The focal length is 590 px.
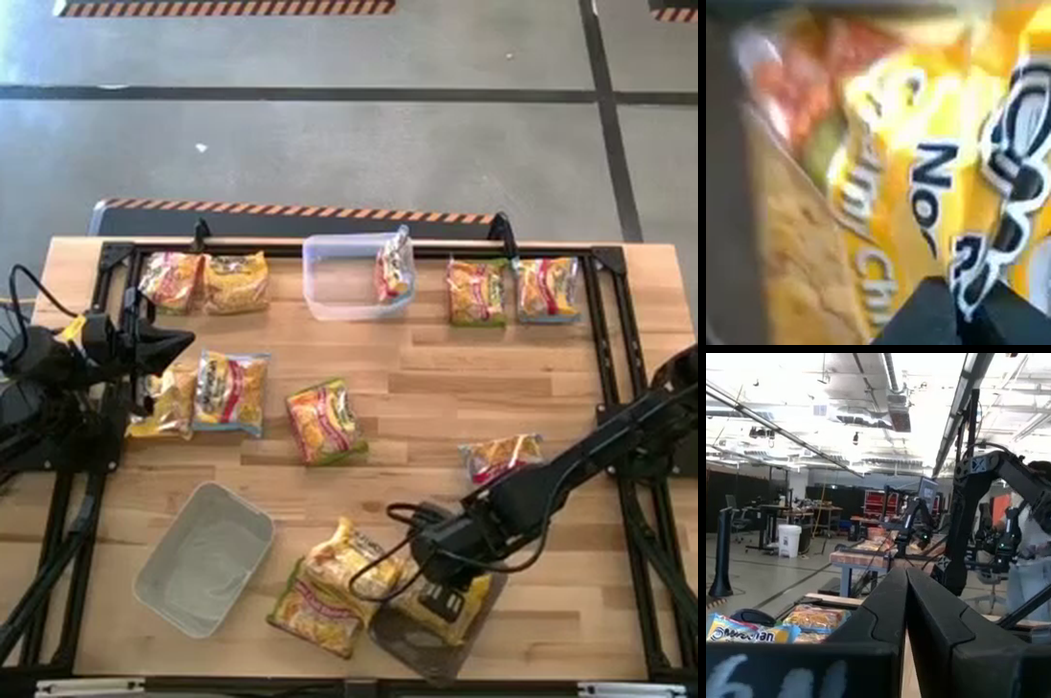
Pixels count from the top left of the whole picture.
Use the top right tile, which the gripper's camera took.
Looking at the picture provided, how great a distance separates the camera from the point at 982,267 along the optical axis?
102 mm

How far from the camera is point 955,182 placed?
11.2 centimetres

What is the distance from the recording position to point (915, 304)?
0.090m

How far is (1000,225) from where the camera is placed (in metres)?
0.106

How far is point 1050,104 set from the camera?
11.2 cm

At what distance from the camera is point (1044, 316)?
0.271 feet

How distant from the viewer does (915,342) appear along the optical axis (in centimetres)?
7.5
